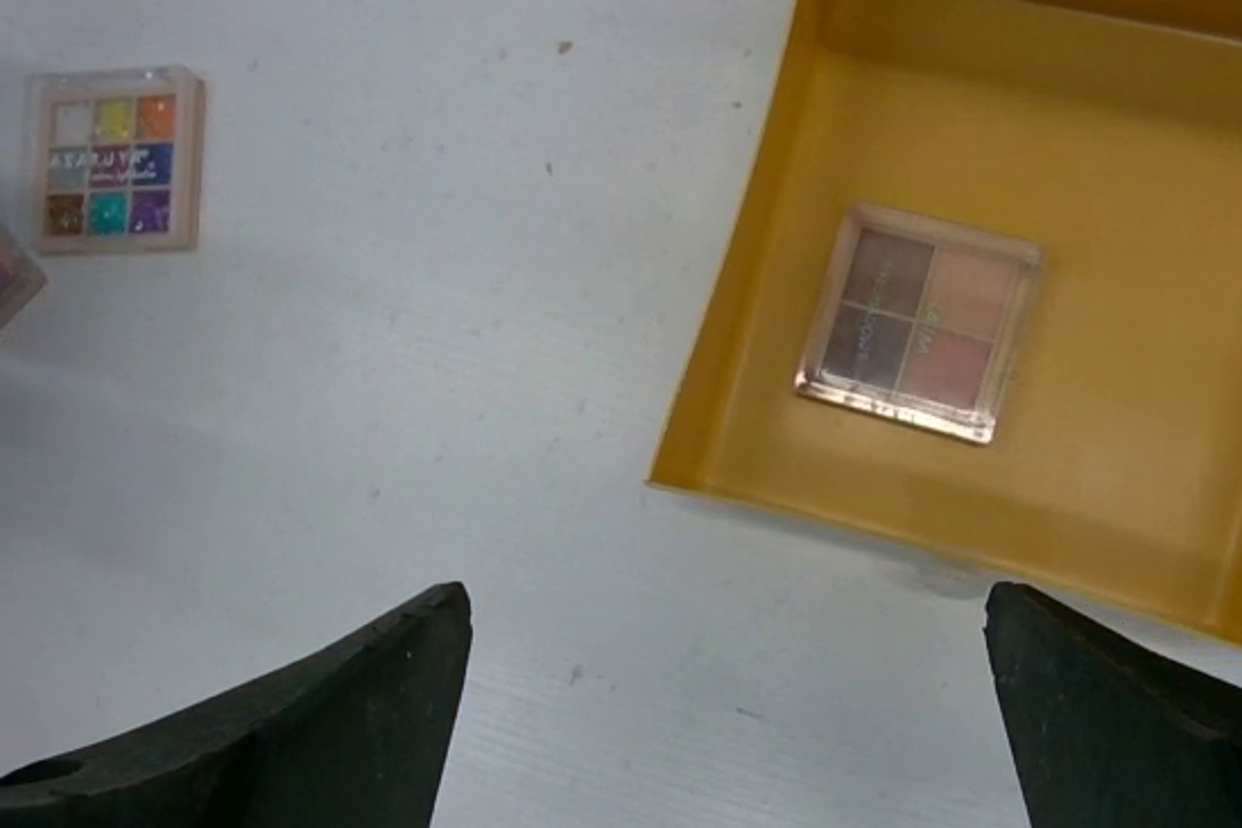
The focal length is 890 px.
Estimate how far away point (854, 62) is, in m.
0.31
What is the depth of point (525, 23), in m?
0.33
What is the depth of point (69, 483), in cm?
34.7
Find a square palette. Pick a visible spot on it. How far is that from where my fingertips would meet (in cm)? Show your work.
Where the fingertips would meet: pixel (722, 608), depth ~ 14.9 cm
Square palette: pixel (114, 134), depth ~ 35.2 cm
Ahead = object depth - fingertip depth = 35.2 - 14.9 = 20.3 cm
Right of the fingertips ~ -24.6 cm
Down from the fingertips ~ -15.7 cm
Total distance = sqrt(ahead**2 + right**2 + down**2) = sqrt(20.3**2 + (-24.6)**2 + (-15.7)**2) = 35.5 cm
